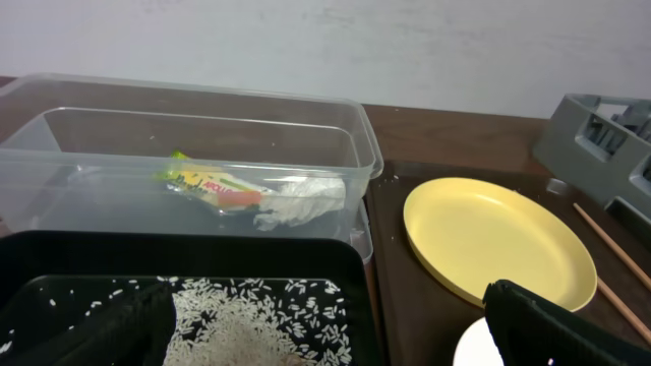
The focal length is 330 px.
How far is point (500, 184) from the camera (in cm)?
43.8
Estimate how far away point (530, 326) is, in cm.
7.1
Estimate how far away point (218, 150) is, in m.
0.372
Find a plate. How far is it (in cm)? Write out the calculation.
Position in the image: (486, 238)
Endpoints: (409, 238), (585, 248)
Apparent span = sqrt((585 - 409)^2 + (248 - 238)^2) = 176 px
Real span: about 17.5 cm
Distance from the camera = focal length * real span / apparent span = 330 * 17.5 / 176 = 32.8 cm
